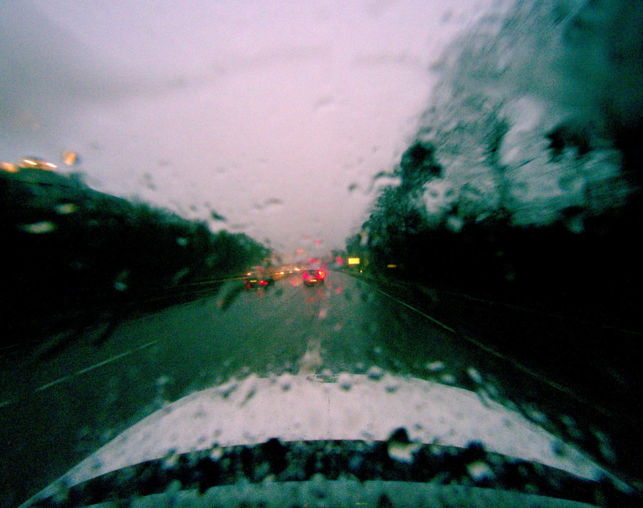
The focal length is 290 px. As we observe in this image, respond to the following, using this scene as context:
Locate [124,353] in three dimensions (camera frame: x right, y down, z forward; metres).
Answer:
(-3.85, 1.93, 5.61)

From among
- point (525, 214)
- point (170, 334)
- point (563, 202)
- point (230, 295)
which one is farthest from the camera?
point (230, 295)

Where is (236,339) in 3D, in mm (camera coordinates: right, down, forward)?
(-1879, 1878, 6302)

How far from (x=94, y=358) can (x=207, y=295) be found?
14353 mm

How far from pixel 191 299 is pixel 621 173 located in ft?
71.2

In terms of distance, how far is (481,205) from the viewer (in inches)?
613

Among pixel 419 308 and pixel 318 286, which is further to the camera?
pixel 318 286

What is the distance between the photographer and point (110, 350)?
233 inches

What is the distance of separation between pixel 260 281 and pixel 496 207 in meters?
15.2

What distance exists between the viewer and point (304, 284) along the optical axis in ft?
73.4

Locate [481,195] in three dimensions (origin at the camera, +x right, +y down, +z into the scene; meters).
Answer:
(10.52, -3.76, 18.88)

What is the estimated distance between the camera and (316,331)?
22.1ft

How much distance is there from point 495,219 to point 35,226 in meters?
40.0

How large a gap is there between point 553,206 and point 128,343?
1623 centimetres

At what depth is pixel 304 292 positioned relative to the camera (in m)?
22.3

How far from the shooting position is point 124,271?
37365 mm

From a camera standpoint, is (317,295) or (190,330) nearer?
(190,330)

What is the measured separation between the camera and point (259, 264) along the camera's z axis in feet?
67.0

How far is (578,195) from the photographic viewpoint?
1222 cm

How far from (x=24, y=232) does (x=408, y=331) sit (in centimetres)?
3746

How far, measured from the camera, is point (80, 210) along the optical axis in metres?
34.2

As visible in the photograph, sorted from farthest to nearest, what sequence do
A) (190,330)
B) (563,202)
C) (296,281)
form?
(296,281) > (563,202) > (190,330)
